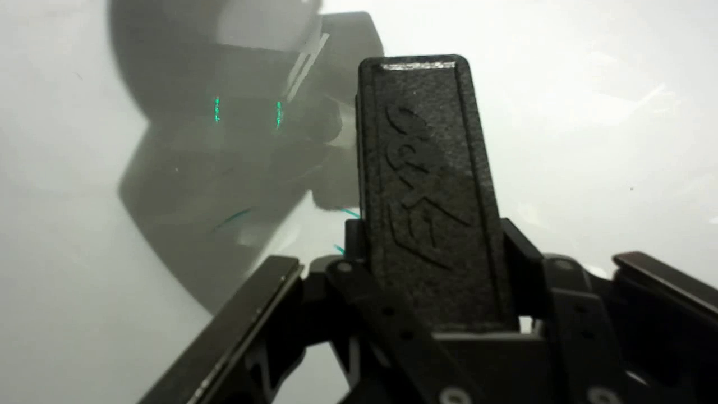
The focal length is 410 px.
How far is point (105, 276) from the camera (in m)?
0.245
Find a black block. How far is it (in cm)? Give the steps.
Position in the image: (418, 146)
Edge pixels: (360, 208), (492, 185)
Size in the image = sqrt((492 - 360)^2 + (208 - 185)^2) = 134 px
Physical size ≈ 4.9 cm
Distance from the camera = focal length * physical size / size in the image = 410 * 4.9 / 134 = 15.0 cm
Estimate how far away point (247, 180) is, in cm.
27.1
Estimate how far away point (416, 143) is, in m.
0.159
